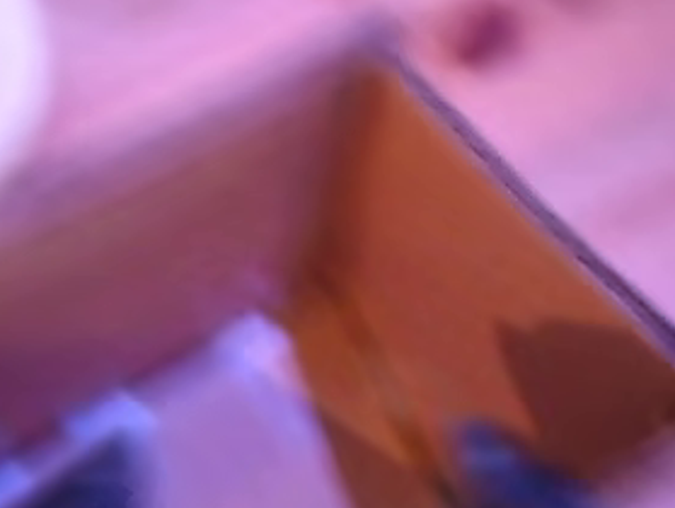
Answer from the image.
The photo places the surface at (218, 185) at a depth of 275 mm.
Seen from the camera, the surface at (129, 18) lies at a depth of 444 mm.
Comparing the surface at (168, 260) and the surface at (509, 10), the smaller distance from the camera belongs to the surface at (168, 260).
